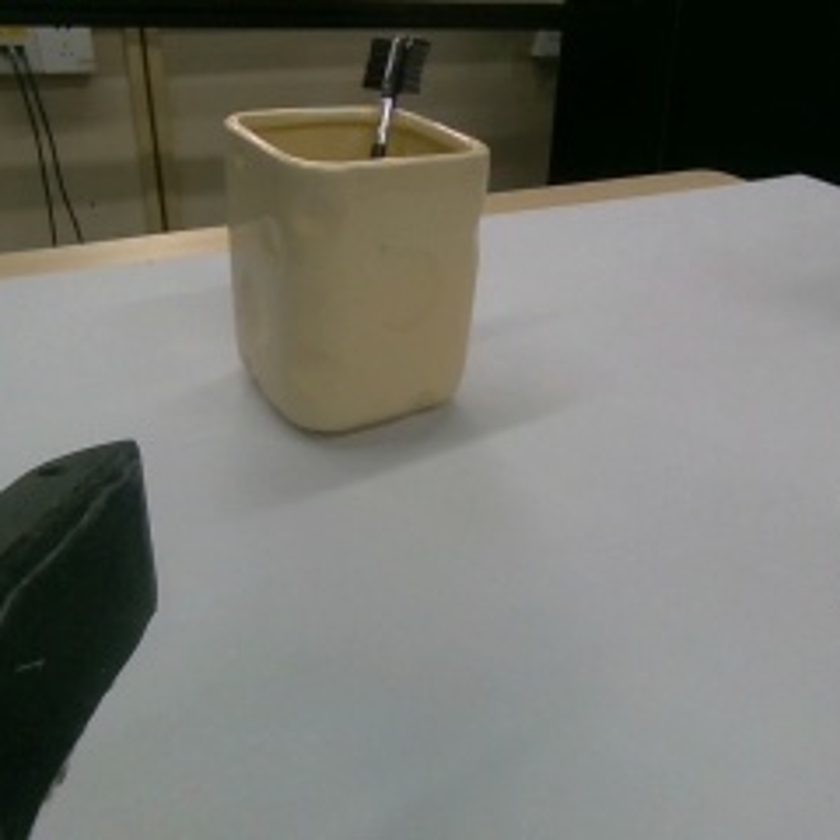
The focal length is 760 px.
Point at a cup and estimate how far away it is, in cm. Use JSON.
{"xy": [355, 225], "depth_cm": 25.4}
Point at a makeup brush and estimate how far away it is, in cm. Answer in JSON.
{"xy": [393, 61], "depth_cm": 31.5}
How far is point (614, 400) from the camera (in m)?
0.345
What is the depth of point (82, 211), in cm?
140.2
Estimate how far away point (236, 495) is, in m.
0.271
